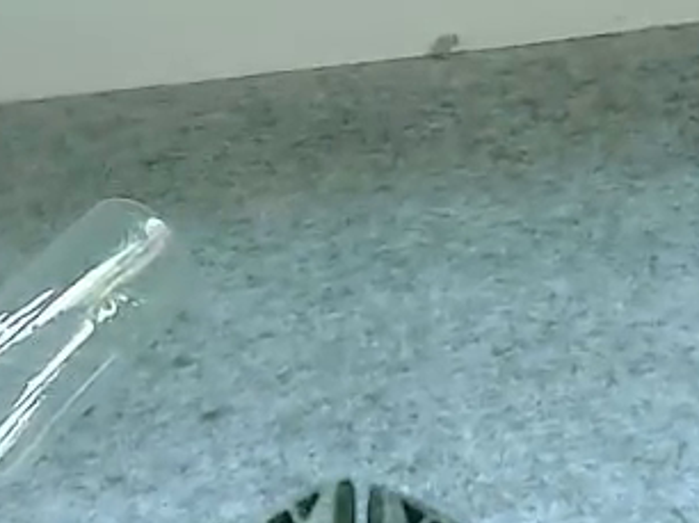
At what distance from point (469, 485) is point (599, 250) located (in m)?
0.104

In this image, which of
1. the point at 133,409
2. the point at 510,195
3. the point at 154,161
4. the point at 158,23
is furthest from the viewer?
the point at 158,23

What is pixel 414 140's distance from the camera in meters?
0.395

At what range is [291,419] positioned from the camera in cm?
28.6

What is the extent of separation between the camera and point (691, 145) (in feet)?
1.193

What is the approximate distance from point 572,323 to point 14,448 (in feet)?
0.534

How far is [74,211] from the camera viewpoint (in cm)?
39.2

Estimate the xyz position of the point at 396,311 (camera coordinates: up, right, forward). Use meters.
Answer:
(-0.016, 0.014, 0.317)

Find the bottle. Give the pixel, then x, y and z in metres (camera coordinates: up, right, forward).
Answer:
(26, 350), at (-0.028, -0.100, 0.329)

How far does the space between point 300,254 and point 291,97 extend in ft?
0.365

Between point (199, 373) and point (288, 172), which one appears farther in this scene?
point (288, 172)

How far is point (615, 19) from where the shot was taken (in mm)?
438

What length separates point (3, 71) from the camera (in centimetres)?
46.5

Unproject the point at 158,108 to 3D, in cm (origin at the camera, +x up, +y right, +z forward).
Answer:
(6.4, -8.0, 44.5)

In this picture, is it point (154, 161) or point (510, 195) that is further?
point (154, 161)

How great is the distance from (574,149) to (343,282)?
0.342ft

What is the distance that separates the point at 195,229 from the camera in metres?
0.369

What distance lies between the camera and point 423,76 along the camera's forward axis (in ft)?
1.419
